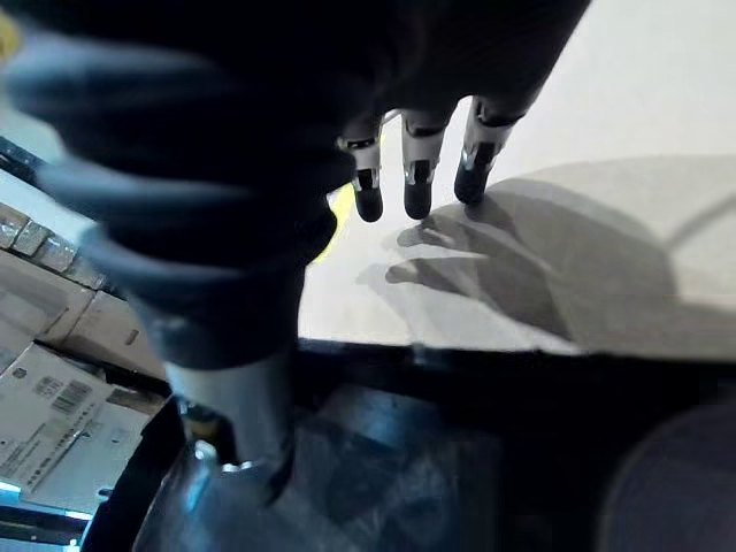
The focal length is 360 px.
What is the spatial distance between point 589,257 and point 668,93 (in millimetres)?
82

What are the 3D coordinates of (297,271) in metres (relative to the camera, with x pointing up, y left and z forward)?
(0.005, 0.012, 0.081)

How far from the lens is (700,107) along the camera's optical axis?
5.23 inches

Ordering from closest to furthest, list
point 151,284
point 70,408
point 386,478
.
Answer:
1. point 151,284
2. point 386,478
3. point 70,408

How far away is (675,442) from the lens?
78 mm

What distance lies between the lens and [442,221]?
196mm

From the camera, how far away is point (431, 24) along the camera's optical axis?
82 mm

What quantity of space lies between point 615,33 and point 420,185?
0.431 ft

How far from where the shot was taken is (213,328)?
0.249 ft

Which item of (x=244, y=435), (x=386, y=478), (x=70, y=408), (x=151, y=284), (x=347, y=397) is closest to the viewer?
(x=151, y=284)

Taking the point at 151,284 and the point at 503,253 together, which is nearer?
the point at 151,284

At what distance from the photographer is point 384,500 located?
0.11m

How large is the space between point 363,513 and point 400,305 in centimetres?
9.2

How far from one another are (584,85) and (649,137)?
0.06 m

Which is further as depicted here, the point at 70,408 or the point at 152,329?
the point at 70,408

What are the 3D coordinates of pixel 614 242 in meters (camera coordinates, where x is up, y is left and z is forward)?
(0.019, -0.092, 0.127)

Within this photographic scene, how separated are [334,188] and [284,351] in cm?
4.1

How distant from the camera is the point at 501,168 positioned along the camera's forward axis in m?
0.19

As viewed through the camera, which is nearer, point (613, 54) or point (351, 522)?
point (351, 522)

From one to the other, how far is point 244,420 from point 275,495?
0.03 meters

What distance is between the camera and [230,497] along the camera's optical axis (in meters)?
0.16

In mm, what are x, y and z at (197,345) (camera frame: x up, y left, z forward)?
(-11, 33, 78)

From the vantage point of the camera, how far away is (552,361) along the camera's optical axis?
0.11 meters
